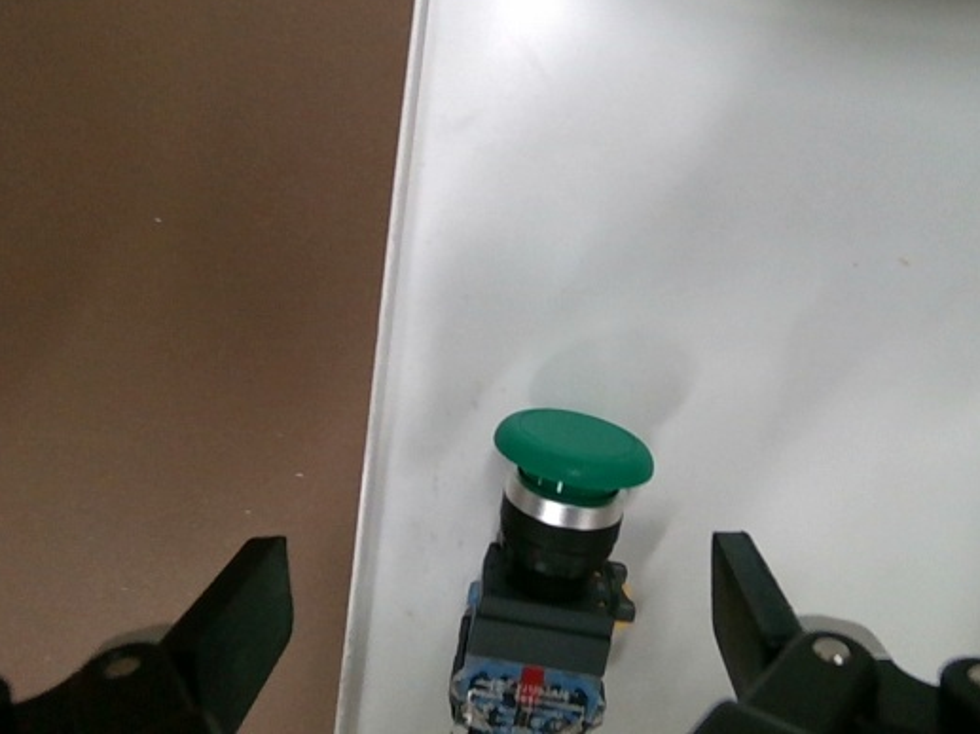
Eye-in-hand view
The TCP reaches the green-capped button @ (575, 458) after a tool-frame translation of 2 centimeters right, 2 centimeters up and 0 centimeters forward.
